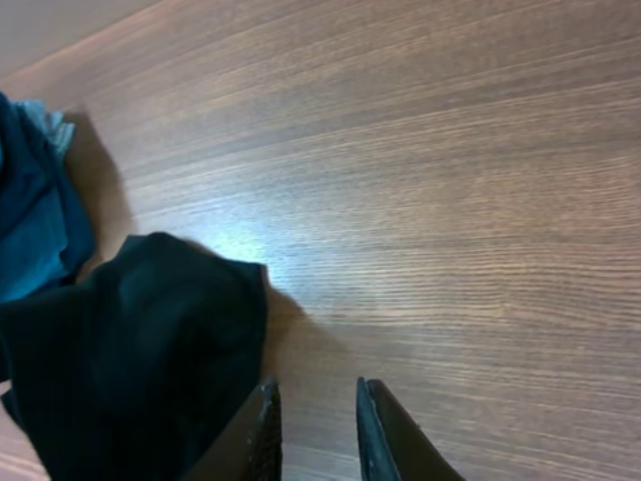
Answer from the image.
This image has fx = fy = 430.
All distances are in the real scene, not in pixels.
est. distance the spot at 214,283 to the spot at 237,44	25.3 centimetres.
the spot at 214,283 depth (from camera)	32.0 centimetres.
range to the spot at 229,324	30.9 centimetres.
distant one of the spot at 237,44, the spot at 182,270	The spot at 237,44.
the spot at 118,374 to the spot at 522,287 dist	25.3 centimetres.
the spot at 346,429 camera distance	28.3 centimetres.
the spot at 346,429 to the spot at 182,270 straight line	16.3 centimetres.
